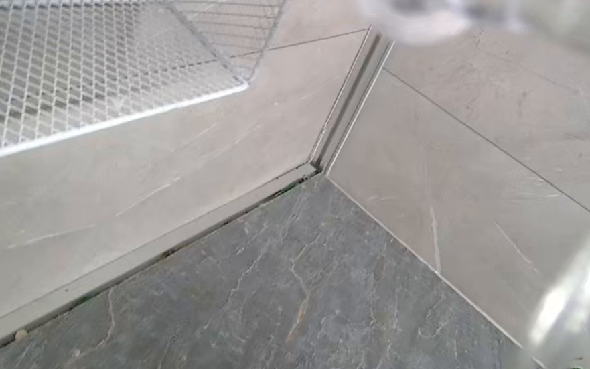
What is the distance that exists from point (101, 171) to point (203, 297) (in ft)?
0.600

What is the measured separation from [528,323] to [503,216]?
0.165m

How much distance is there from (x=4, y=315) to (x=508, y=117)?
65.7 centimetres

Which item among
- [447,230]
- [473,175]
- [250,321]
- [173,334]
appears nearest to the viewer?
[173,334]

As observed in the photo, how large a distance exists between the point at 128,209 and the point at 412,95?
0.460 meters

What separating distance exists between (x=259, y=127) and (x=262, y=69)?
0.097 m

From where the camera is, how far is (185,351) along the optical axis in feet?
1.504

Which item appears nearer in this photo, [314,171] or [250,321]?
[250,321]

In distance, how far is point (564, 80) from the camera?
60.2 cm

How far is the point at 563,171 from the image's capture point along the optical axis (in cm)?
63.1

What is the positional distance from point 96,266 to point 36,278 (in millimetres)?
70

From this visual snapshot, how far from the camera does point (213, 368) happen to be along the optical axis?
0.457 metres

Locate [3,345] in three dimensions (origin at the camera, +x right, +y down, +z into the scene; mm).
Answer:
(-276, 142, 395)

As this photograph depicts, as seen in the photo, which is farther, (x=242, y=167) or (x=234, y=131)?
(x=242, y=167)

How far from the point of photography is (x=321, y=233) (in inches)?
26.56

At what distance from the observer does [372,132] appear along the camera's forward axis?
0.779m

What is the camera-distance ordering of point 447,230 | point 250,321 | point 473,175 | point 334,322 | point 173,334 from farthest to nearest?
point 447,230 > point 473,175 > point 334,322 > point 250,321 > point 173,334

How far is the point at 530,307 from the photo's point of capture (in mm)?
712

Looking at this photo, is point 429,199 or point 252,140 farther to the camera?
point 429,199

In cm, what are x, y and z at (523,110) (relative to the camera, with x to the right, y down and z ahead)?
(30.2, -9.2, 63.9)

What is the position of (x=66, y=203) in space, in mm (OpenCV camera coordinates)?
(-218, 17, 408)

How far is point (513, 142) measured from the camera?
0.658 meters

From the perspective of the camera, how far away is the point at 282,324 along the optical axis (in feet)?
1.741
